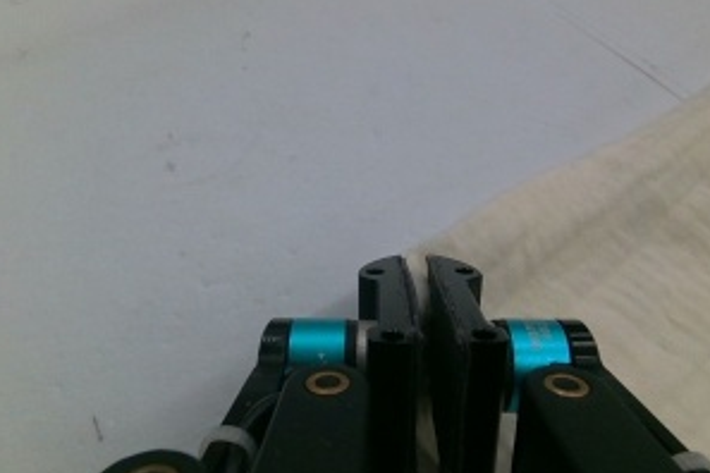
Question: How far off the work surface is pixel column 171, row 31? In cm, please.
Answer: About 0.0 centimetres

